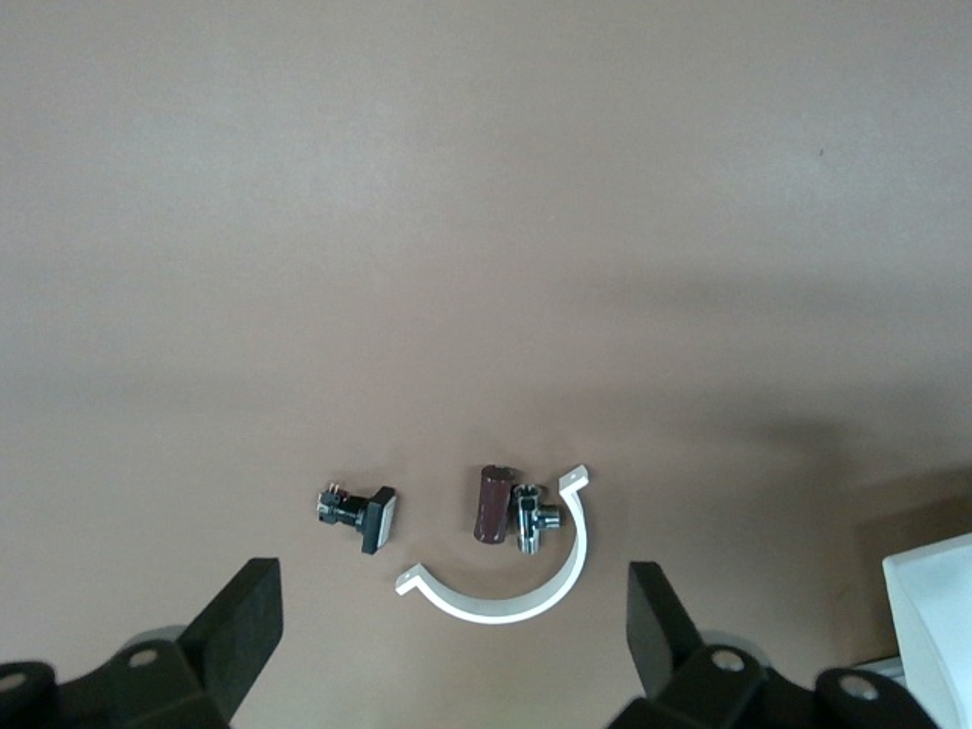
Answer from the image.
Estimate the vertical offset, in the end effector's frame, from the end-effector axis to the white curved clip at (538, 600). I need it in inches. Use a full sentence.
The gripper's vertical error to the white curved clip at (538, 600), expressed in its own frame, is 6.8in down.
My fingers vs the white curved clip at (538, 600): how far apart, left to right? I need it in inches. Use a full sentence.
To be in line with the white curved clip at (538, 600), the fingertips should slide 2.0in to the right.
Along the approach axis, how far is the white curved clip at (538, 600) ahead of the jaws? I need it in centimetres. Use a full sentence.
Counting only the direction the gripper points, the white curved clip at (538, 600) is ahead of the jaw tips by 34.6cm.
